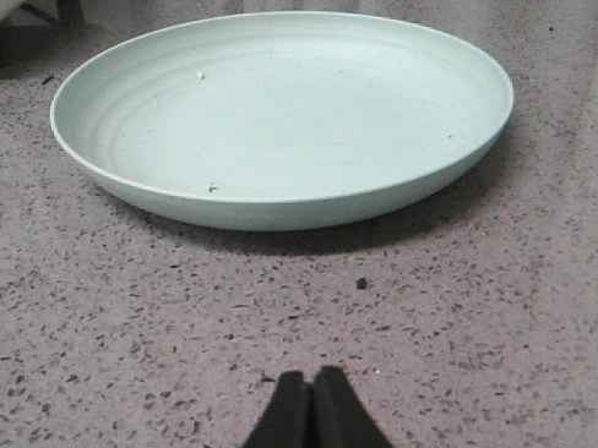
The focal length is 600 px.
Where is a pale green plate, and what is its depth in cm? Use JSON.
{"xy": [283, 118], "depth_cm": 29.5}
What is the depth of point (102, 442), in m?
0.156
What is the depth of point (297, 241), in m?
0.222
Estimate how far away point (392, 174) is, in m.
0.252
